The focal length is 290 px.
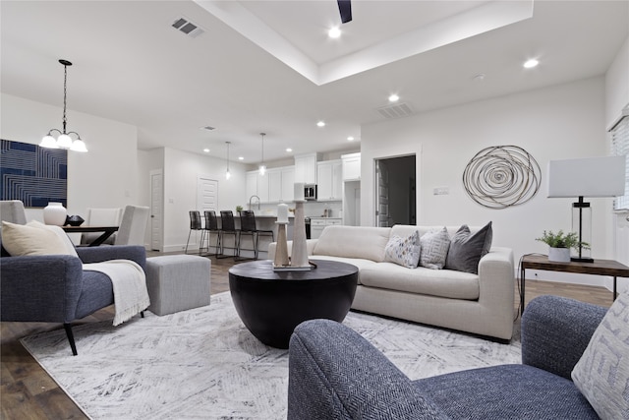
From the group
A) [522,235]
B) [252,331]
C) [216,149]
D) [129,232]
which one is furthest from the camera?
[216,149]

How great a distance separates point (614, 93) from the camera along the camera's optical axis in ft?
10.7

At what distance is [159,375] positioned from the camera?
5.14 ft

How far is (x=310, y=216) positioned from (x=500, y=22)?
6.04 metres

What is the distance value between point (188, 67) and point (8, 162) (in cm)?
313

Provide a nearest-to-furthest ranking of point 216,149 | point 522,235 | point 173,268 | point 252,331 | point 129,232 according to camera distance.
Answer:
point 252,331 → point 173,268 → point 129,232 → point 522,235 → point 216,149

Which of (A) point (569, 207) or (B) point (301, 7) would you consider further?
(A) point (569, 207)

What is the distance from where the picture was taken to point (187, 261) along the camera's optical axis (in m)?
2.67

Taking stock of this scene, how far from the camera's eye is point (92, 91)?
4.18m

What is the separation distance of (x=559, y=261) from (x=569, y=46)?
2471 mm

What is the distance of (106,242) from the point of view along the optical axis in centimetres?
398

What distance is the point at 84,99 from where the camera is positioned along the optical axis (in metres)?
4.45

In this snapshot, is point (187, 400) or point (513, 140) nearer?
point (187, 400)

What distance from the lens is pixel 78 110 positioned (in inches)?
192

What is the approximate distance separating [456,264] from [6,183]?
232 inches

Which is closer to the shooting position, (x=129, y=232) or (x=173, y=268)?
(x=173, y=268)

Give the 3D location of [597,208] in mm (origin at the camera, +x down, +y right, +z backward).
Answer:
(-25, 3543, -3641)

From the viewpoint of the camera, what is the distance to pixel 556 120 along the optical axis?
3.90 metres

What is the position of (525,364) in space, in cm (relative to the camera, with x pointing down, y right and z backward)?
(50, 69, -95)

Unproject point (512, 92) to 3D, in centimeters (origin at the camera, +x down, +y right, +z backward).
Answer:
(-167, 283, -415)

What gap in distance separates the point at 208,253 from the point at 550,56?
7047 mm

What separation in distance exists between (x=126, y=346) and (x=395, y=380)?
83.4 inches

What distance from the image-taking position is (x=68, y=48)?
313 centimetres
